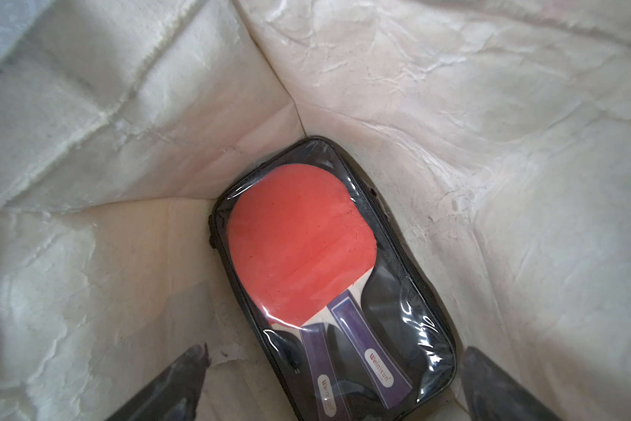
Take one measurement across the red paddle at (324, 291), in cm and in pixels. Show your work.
Real span ≈ 12.1 cm
Opposite edges: (271, 322), (373, 265)
Span in the image = √((373 − 271)² + (322 − 265)²) = 117 px
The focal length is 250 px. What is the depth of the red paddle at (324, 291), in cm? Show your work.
Distance from the camera = focal length × real span ÷ span in the image = 250 × 12.1 ÷ 117 = 25.9 cm
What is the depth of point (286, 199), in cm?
28.9
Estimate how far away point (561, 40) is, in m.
0.071
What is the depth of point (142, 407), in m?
0.066
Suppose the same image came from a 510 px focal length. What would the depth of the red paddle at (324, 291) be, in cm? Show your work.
Distance from the camera = focal length × real span ÷ span in the image = 510 × 12.1 ÷ 117 = 52.7 cm
